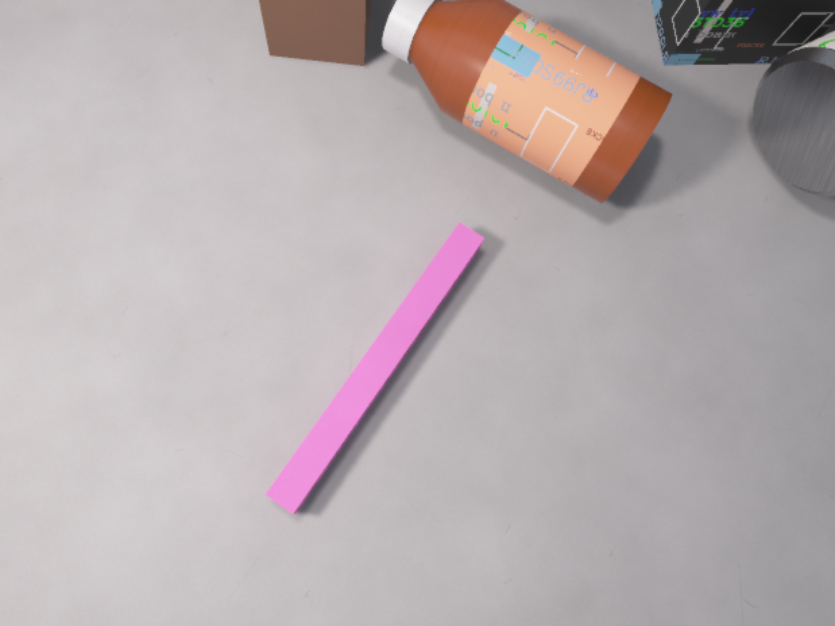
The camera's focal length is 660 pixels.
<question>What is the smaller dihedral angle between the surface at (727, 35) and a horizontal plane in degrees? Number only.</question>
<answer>90</answer>
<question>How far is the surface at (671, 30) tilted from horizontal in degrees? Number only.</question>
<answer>90</answer>
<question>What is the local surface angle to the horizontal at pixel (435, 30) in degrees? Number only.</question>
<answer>40</answer>
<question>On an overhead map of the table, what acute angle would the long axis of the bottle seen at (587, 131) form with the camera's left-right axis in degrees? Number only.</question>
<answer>31</answer>
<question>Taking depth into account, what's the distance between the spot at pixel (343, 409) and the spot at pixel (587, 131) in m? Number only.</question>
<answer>0.146</answer>
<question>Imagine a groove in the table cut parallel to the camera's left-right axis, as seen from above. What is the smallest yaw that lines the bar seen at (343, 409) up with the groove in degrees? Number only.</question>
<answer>56</answer>
